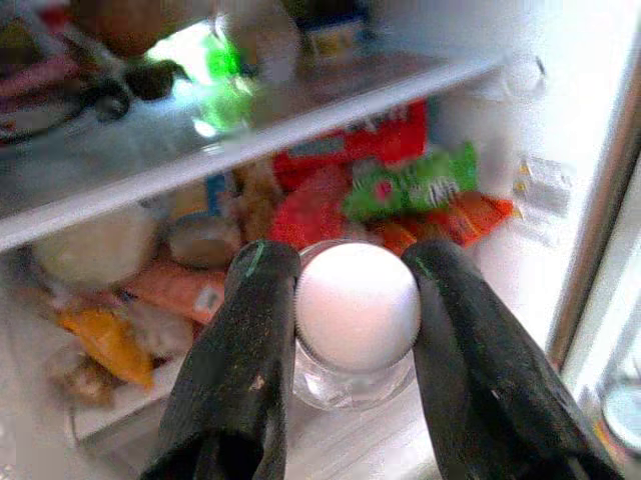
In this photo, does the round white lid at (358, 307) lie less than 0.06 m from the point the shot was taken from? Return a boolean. False
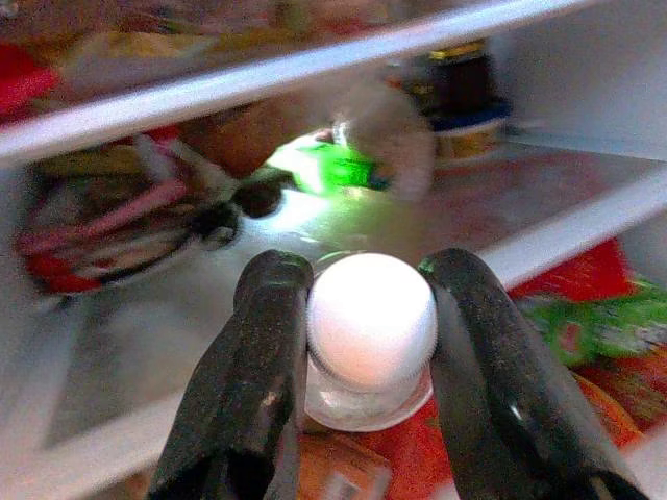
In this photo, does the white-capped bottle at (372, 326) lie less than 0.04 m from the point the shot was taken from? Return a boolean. False
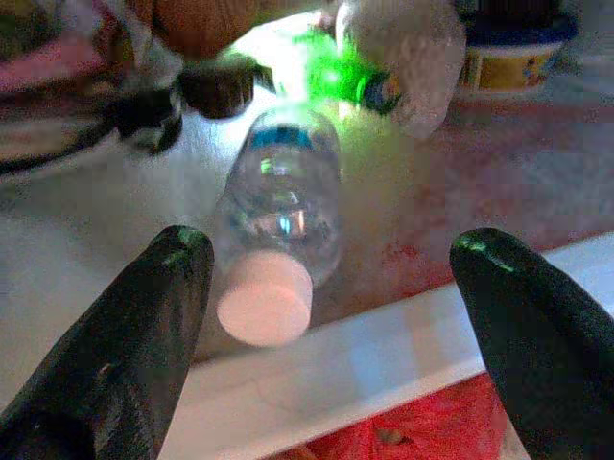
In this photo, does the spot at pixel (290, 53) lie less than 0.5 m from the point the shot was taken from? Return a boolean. True
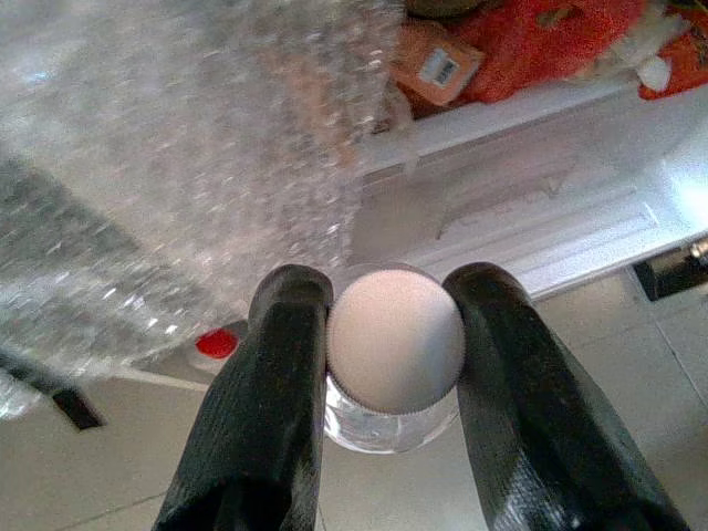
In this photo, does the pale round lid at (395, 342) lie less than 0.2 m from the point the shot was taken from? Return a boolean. True
